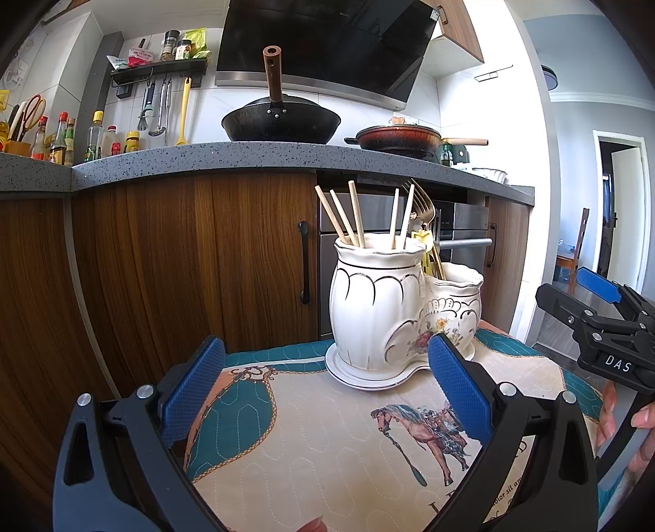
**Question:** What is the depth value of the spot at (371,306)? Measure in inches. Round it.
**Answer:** 8in

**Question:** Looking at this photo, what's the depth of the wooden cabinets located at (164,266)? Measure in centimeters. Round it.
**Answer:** 36cm

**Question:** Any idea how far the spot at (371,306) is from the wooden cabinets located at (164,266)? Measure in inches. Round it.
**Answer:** 14in

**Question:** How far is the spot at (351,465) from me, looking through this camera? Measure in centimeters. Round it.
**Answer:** 15cm

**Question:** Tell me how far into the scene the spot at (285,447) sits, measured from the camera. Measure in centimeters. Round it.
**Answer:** 17cm

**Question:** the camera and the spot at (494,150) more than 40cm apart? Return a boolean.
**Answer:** true

